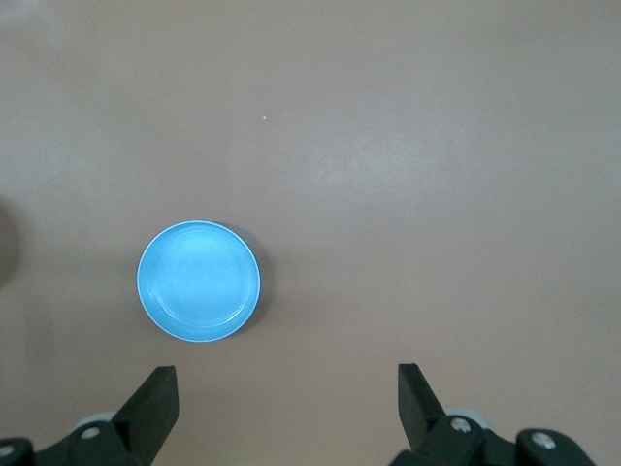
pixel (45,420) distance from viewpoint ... 63.8cm.
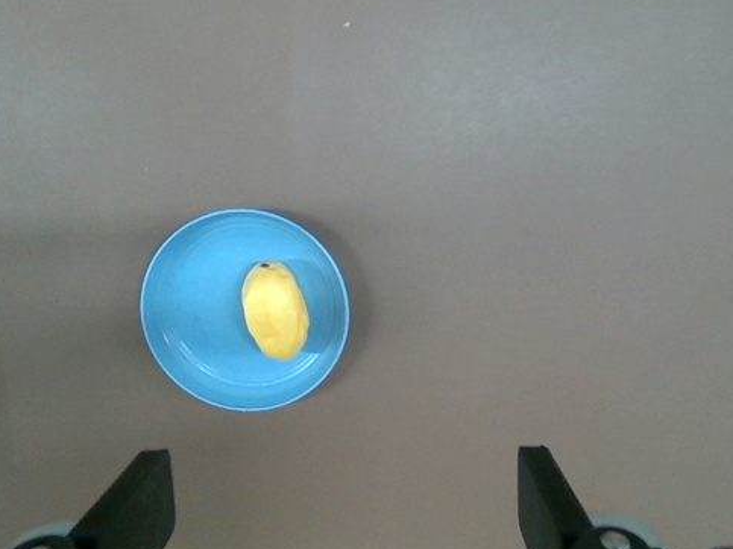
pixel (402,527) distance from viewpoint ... 62.1cm.
